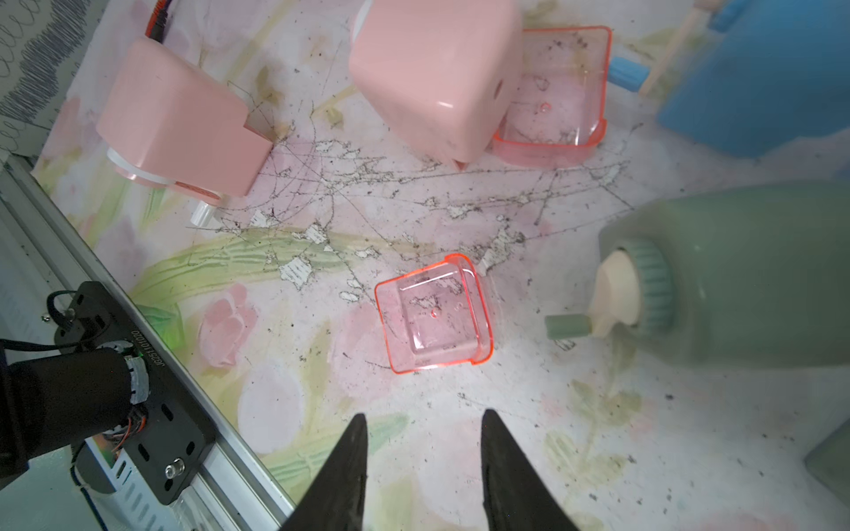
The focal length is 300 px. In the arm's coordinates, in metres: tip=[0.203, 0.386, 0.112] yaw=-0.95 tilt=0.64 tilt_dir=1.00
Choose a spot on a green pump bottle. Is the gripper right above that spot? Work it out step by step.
Green pump bottle: pixel (736, 276)
Where the gripper would land: (462, 366)
Gap right in the picture ≈ 0.089 m
Gap up in the picture ≈ 0.046 m
Picture right, in the arm's axes = (cos(yaw), sin(yaw)) = (cos(-0.95), sin(-0.95)) = (0.582, -0.813)
Picture up, in the arm's axes = (-sin(yaw), cos(yaw)) = (0.813, 0.582)
Move = gap right × picture right + gap up × picture up = 0.089 × (0.582, -0.813) + 0.046 × (0.813, 0.582) = (0.089, -0.046) m
New position = tip + move = (0.203, 0.386) + (0.089, -0.046) = (0.292, 0.340) m
Distance to move = √(0.089² + (-0.046)²) = 0.100 m
Lined up (within 0.02 m)? 0.100 ≥ 0.02, so no
